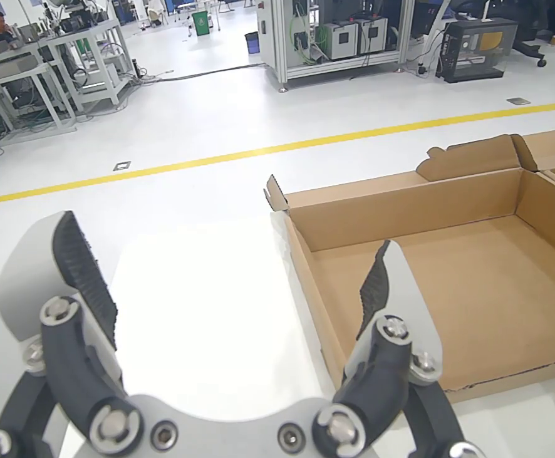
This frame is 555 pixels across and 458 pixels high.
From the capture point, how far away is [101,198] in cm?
184.0

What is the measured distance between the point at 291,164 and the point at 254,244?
157.4 cm

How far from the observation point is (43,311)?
0.223 feet

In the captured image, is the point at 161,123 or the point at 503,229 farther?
the point at 161,123

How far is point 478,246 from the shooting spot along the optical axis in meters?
0.404

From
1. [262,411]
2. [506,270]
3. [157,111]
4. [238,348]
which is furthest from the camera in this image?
[157,111]

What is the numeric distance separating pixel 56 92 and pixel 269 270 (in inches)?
149.77

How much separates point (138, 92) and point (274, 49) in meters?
1.788

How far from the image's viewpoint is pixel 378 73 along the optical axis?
295.5cm

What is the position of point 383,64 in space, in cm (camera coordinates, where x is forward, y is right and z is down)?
(315.3, 105.9, -165.8)

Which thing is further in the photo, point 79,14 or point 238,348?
point 79,14

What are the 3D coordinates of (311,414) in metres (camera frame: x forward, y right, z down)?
(0.065, 0.007, 0.039)

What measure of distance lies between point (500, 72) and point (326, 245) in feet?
10.530

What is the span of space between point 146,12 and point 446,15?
5.461 meters

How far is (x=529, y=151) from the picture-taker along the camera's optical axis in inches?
16.60

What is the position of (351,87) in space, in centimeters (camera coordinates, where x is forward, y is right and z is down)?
(276.7, 65.1, -125.9)

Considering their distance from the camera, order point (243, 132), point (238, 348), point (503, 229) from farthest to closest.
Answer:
point (243, 132)
point (503, 229)
point (238, 348)

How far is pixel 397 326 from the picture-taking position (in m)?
0.086

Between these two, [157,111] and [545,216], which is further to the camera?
[157,111]

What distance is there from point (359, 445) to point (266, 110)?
2766 millimetres

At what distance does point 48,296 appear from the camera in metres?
0.072

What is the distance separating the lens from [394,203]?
1.351 feet

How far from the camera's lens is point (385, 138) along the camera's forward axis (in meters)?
2.071
